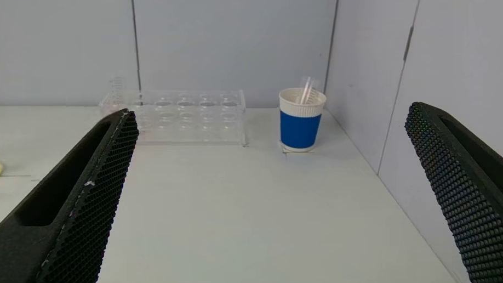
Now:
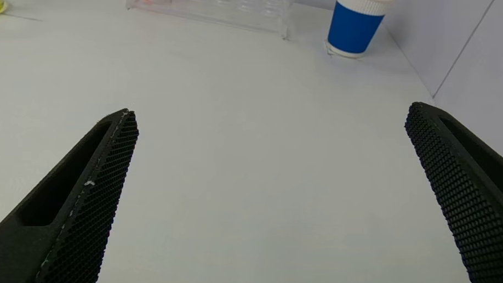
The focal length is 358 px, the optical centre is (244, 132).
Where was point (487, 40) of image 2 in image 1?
[400, 127]
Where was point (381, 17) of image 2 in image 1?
[319, 116]
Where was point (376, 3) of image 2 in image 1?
[311, 107]
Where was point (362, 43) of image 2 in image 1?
[309, 138]
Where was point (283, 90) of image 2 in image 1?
[247, 198]
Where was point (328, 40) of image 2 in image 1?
[281, 141]
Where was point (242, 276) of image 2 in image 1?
out of view
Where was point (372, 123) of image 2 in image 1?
[326, 212]
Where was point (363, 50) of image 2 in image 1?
[312, 144]
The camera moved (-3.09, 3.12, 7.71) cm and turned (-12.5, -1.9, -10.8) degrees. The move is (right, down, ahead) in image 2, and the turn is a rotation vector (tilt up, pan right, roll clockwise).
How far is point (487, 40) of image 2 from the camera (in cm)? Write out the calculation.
Match in image 1: (400, 127)
Lens distortion: small
Corrected for the turn = (400, 127) rotated by (12.5, 1.9, 10.8) degrees = (423, 79)
Parallax in x = 423 − 487 = -64 px
Pixels from centre = 423 − 244 = 179 px
Depth = (focal length × move right − pixels from centre × move ahead) / parallax = (358 × (-3.09) − 179 × 7.71) / (-64) = (-1106.22 − 1380.09) / (-64) = -2486.31 / (-64) = 38.8 cm
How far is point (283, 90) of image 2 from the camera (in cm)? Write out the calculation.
Match in image 1: (247, 198)
Lens distortion: small
Corrected for the turn = (247, 198) rotated by (12.5, 1.9, 10.8) degrees = (254, 120)
Parallax in y = 120 − 90 = 30 px
Pixels from centre = 120 − 132 = -12 px
Depth = (focal length × move down − pixels from centre × move ahead) / parallax = (358 × 3.12 − (-12) × 7.71) / 30 = (1116.96 − (-92.52)) / 30 = 1209.48 / 30 = 40.3 cm
